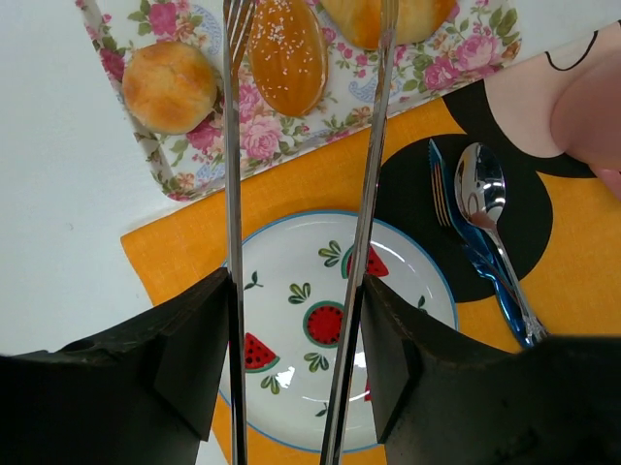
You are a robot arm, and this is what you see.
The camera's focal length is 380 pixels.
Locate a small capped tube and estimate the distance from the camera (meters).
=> not in view
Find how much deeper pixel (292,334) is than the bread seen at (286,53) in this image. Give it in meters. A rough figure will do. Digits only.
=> 0.07
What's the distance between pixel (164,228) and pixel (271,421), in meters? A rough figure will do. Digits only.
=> 0.19
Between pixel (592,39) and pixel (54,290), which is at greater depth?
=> pixel (54,290)
